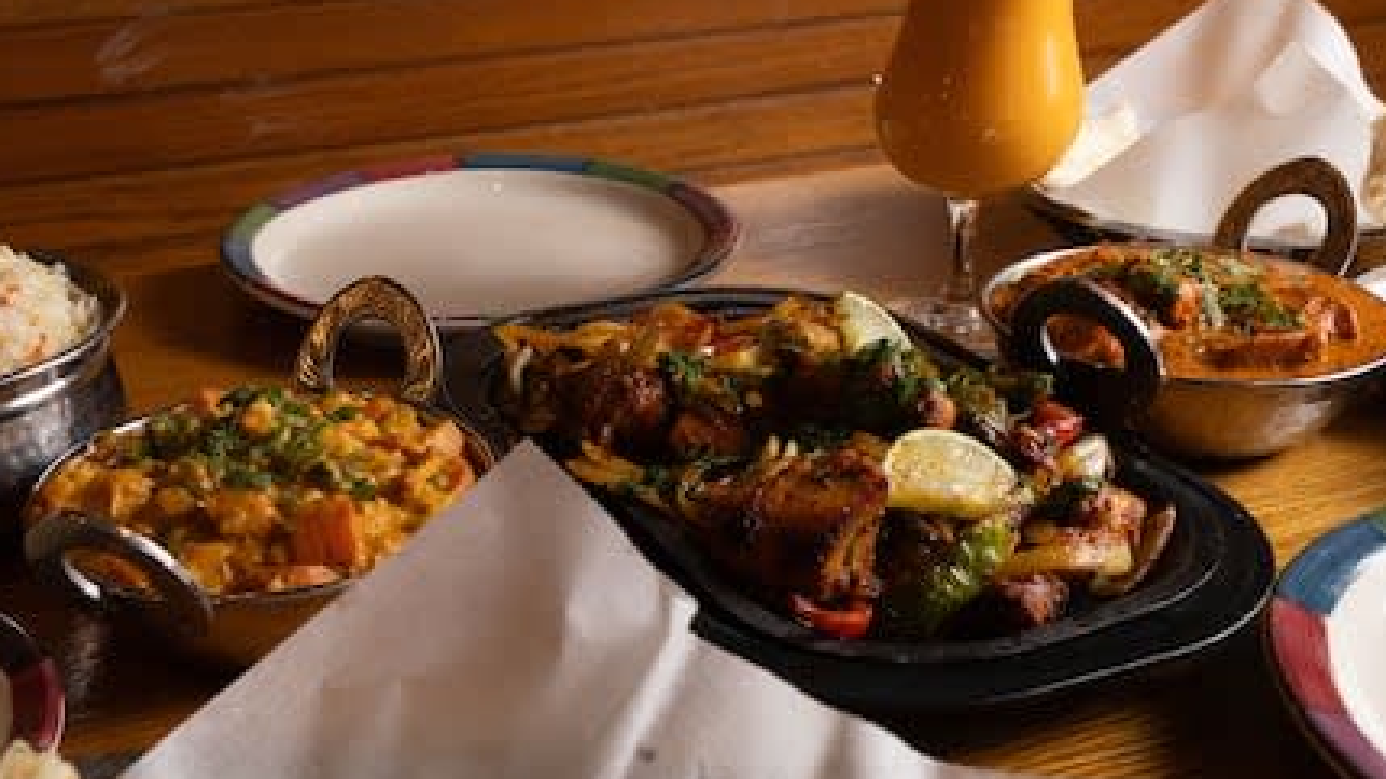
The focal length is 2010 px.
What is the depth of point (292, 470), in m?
0.642
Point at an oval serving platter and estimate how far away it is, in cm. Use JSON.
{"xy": [941, 670], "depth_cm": 56.3}
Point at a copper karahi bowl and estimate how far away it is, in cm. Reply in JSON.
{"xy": [163, 573], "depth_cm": 55.4}
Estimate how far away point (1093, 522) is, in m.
0.613
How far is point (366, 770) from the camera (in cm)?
49.5
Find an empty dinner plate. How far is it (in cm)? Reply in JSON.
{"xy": [479, 237], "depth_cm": 97.9}
